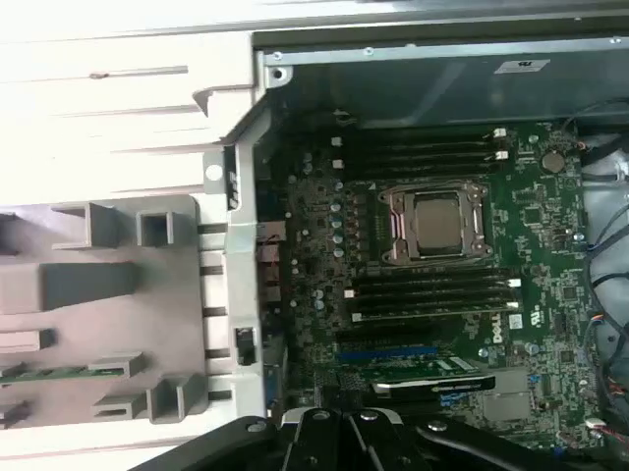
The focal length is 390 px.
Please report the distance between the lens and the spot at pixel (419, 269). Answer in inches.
14.1 inches
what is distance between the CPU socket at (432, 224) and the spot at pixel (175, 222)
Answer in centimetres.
22.9 centimetres
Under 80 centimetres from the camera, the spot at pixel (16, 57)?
yes
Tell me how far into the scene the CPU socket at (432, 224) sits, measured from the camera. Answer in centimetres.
35.4 centimetres
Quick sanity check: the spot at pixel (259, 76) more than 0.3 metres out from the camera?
no
